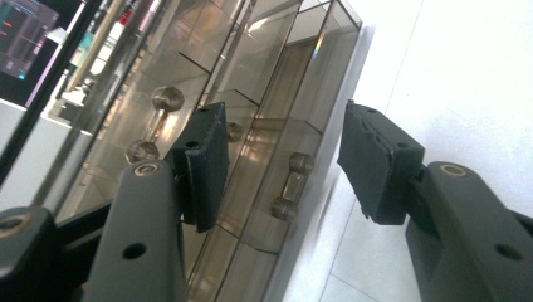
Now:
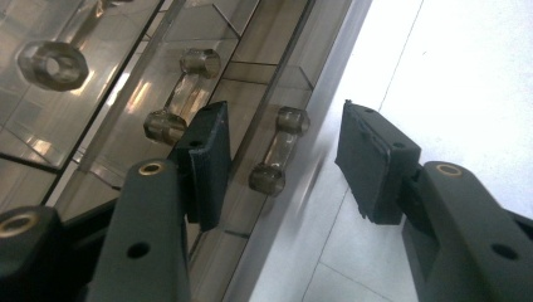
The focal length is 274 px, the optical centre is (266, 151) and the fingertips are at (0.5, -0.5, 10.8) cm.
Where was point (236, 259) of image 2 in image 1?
[269, 273]
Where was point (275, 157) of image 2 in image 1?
[288, 191]
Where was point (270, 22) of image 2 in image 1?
[288, 89]
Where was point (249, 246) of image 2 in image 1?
[280, 262]
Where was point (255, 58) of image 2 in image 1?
[274, 116]
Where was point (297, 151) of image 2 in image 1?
[313, 184]
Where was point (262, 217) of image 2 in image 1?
[288, 239]
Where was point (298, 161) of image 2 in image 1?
[313, 193]
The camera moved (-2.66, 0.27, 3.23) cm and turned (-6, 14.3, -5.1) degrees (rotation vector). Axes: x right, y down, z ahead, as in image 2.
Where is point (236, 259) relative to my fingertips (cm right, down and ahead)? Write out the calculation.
In image 1: (269, 273)
Lens distortion: small
Corrected for the turn = (269, 273) rotated by (6, -14.3, 5.1) degrees = (191, 240)
Disparity in x = 191 − 236 = -45 px
Pixels from centre = 191 − 266 = -75 px
Depth = (focal length × move right − pixels from centre × move ahead) ÷ disparity = (274 × (-2.66) − (-75) × 3.23) ÷ (-45) = (-728.84 − (-242.25)) ÷ (-45) = -486.59 ÷ (-45) = 10.8 cm
Right of the camera = (x − centre x) × depth ÷ focal length = (236 − 266) × 10.8 ÷ 274 = -1.2 cm
Down from the camera = (y − centre y) × depth ÷ focal length = (259 − 151) × 10.8 ÷ 274 = 4.3 cm
Offset = (right, down, depth) − fingertips = (-1.2, 4.3, 10.8) − (0.5, -0.5, 10.8) = (-1.7, 4.8, 0.0) cm
Would closing now pinch that exact spot? no
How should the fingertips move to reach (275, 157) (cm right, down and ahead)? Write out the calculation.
In image 1: (288, 191)
Lens distortion: small
Corrected for the turn = (288, 191) rotated by (6, -14.3, 5.1) degrees = (217, 161)
Disparity in x = 217 − 275 = -58 px
Pixels from centre = 217 − 266 = -49 px
Depth = (focal length × move right − pixels from centre × move ahead) ÷ disparity = (274 × (-2.66) − (-49) × 3.23) ÷ (-58) = (-728.84 − (-158.27)) ÷ (-58) = -570.57 ÷ (-58) = 9.8 cm
Right of the camera = (x − centre x) × depth ÷ focal length = (275 − 266) × 9.8 ÷ 274 = 0.3 cm
Down from the camera = (y − centre y) × depth ÷ focal length = (157 − 151) × 9.8 ÷ 274 = 0.2 cm
Offset = (right, down, depth) − fingertips = (0.3, 0.2, 9.8) − (0.5, -0.5, 10.8) = (-0.2, 0.7, -1.0) cm
Would closing now pinch that exact spot? yes
